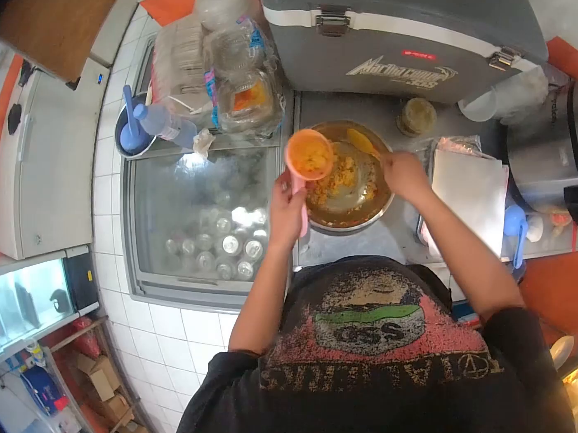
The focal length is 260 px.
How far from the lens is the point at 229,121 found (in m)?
0.55

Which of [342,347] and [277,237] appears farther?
[277,237]

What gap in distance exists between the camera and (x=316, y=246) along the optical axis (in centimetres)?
63.7

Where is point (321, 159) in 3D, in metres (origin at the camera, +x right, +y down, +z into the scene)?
(0.062, -0.111, 0.488)

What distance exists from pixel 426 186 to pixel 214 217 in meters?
0.71

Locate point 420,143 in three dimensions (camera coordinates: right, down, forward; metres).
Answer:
(0.334, -0.193, 0.578)

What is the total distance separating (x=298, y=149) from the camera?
18.66 inches

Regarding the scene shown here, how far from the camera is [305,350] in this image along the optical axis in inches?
9.48

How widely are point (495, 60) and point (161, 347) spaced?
242.5 cm

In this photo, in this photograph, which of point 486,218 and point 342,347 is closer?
point 342,347

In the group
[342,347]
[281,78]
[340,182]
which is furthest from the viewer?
[340,182]

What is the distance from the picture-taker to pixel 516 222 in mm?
529

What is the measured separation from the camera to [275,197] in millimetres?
488

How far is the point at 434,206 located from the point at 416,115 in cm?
29.0

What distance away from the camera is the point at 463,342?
191 millimetres

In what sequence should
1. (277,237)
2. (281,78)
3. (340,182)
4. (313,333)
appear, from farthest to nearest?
(340,182) → (281,78) → (277,237) → (313,333)

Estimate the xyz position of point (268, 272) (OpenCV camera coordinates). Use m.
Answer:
(-0.037, 0.099, 0.443)

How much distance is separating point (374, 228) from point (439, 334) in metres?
0.44

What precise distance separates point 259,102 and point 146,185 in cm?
50.1

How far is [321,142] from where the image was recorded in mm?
486

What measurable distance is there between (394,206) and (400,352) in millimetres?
481

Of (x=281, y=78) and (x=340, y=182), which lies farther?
(x=340, y=182)

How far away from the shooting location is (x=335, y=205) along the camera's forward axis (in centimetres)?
62.3
